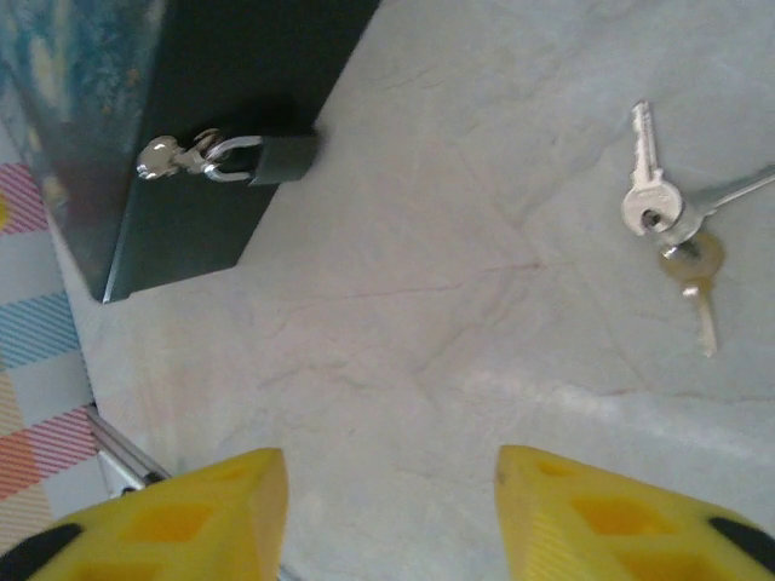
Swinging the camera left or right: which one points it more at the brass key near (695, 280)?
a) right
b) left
a)
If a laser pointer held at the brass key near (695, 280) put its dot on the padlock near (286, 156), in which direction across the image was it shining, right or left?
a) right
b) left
b)
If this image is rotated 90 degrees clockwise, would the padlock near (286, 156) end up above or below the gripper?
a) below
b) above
b)
